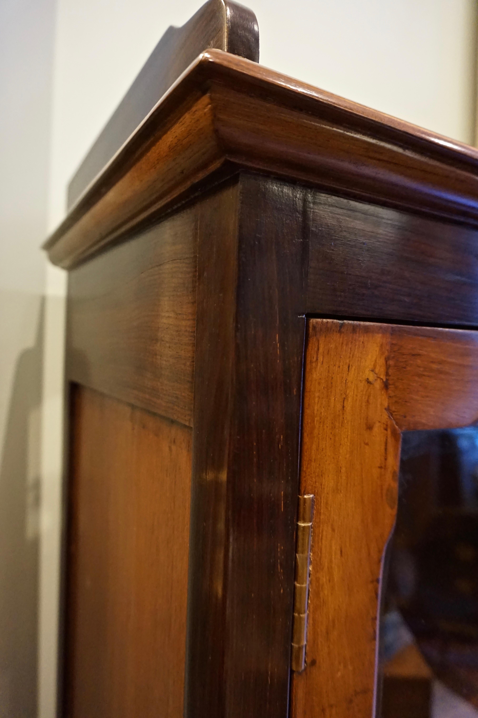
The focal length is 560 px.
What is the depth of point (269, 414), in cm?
19.0
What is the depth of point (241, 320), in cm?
18.4
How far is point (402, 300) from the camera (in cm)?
21.9
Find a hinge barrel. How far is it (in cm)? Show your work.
Location: (302, 581)
Edge pixels: (298, 670), (306, 494)
Size in the image = sqrt((306 - 298)^2 + (670 - 494)^2) = 176 px
Real size: about 6.3 cm
Depth = focal length * real size / size in the image = 560 * 6.3 / 176 = 20.0 cm
